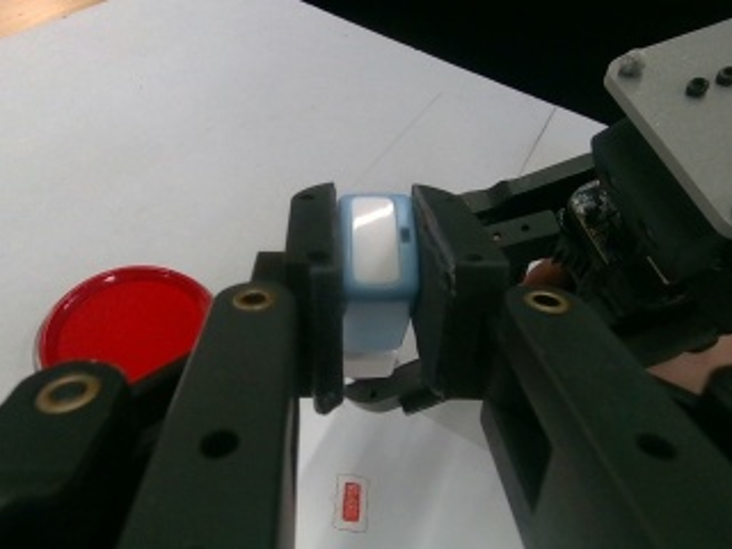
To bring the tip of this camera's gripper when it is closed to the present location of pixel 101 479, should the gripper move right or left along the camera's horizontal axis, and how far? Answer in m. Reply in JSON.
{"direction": "left", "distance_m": 0.028}

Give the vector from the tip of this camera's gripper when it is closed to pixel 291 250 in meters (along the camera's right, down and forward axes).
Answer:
(-0.012, 0.000, -0.019)

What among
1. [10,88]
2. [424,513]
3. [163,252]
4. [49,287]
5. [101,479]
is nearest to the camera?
[101,479]

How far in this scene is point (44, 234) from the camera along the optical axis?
25.3 centimetres

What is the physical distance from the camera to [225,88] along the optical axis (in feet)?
1.226

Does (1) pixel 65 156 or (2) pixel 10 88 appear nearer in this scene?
(1) pixel 65 156

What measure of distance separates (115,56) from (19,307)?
23.6cm

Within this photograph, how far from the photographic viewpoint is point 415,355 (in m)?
0.256

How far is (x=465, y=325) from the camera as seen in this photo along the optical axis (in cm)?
8.8

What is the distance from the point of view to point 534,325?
74 mm

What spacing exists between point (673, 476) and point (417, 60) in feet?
1.545

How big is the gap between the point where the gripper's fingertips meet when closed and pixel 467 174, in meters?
0.278

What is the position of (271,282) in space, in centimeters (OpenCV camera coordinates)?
(-1.6, 0.1, 8.3)

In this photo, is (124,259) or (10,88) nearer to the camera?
(124,259)

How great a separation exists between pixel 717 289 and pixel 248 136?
28.5 centimetres

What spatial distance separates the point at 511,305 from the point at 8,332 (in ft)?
0.758

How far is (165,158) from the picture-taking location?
31.0 cm

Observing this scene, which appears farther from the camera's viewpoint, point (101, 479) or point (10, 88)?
point (10, 88)

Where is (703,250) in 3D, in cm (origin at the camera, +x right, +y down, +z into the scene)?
(8.7, -0.6, 13.2)

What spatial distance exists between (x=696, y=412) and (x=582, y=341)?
0.016m

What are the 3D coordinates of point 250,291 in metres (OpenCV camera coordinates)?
(-0.019, 0.003, 0.080)

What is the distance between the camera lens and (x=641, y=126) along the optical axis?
0.118 metres

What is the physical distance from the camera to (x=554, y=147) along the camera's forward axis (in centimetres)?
41.3

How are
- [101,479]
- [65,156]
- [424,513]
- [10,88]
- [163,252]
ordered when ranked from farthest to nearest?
[10,88], [65,156], [163,252], [424,513], [101,479]

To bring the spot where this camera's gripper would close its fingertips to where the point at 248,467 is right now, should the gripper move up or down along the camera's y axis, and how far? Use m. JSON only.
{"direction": "down", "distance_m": 0.024}

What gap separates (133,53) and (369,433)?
0.342 meters

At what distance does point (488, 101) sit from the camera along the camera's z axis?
442 millimetres
